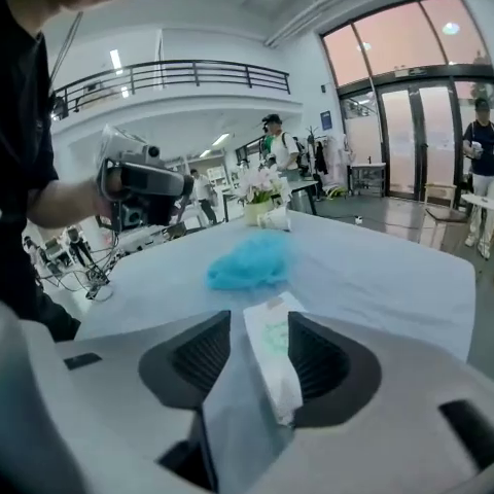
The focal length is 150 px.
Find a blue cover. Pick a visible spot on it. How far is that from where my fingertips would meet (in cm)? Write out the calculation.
Where the fingertips would meet: at (245, 308), depth ≈ 10.7 cm
Blue cover: at (249, 260), depth ≈ 25.5 cm
Forward = object depth - fingertip depth = 25.5 - 10.7 = 14.8 cm
Right of the fingertips ≈ -0.2 cm
Down from the fingertips ≈ -1.1 cm
Straight-line distance = sqrt(forward^2 + right^2 + down^2) = sqrt(14.8^2 + (-0.2)^2 + (-1.1)^2) = 14.8 cm
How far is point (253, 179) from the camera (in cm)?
45.0
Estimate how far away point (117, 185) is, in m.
0.168
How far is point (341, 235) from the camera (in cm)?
35.7
